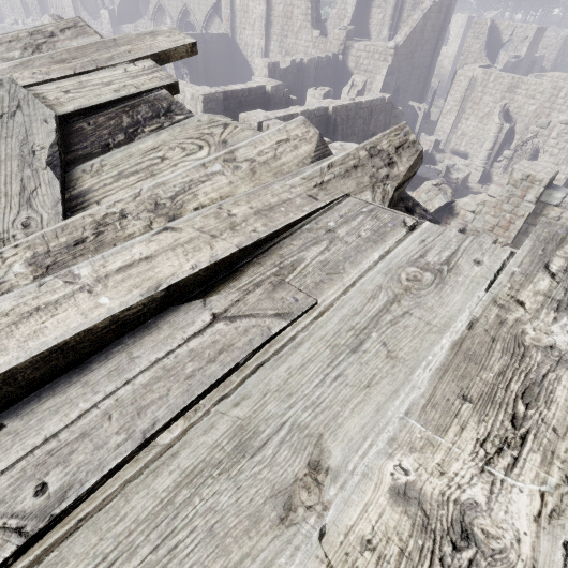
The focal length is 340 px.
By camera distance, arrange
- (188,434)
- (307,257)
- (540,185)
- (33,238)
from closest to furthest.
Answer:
(188,434) < (307,257) < (33,238) < (540,185)

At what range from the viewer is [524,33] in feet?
126

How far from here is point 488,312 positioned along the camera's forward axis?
5.50 ft

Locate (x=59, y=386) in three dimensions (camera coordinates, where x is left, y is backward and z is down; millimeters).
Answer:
(953, -1460, 434)

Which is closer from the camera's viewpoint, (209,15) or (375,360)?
(375,360)

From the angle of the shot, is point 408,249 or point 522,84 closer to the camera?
point 408,249

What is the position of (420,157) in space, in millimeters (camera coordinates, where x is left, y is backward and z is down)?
(-1090, -2733, -1013)

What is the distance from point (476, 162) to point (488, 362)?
1182 inches

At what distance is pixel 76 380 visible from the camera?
1.48 metres

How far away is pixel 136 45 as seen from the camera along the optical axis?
12.9ft

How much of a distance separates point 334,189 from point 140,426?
6.96 feet

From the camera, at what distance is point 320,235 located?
7.43 ft

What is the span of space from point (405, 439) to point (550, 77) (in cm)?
4338

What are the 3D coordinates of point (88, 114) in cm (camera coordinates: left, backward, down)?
(184, -325, -160)

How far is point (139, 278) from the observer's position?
1.82 metres

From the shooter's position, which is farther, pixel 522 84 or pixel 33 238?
pixel 522 84

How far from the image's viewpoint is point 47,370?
4.88 ft

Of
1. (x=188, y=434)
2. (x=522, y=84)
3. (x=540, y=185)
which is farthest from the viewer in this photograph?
(x=522, y=84)

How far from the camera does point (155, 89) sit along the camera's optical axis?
3548mm

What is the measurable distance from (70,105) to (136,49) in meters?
1.25

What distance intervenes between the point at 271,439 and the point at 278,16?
4133 centimetres

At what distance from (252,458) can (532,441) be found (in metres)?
0.98

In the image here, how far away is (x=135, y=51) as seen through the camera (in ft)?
12.6
